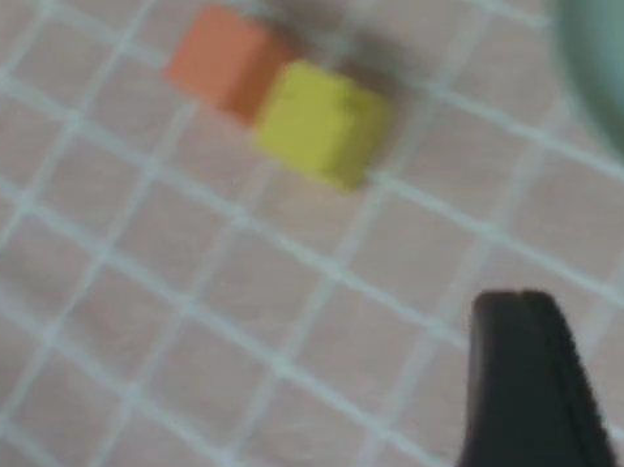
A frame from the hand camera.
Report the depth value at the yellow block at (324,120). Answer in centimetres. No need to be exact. 44
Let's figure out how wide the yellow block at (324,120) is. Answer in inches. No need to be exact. 2
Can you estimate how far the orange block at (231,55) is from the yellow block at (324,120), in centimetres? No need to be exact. 5
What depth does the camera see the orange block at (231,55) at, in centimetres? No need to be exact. 46
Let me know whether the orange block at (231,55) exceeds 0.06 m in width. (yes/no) No.
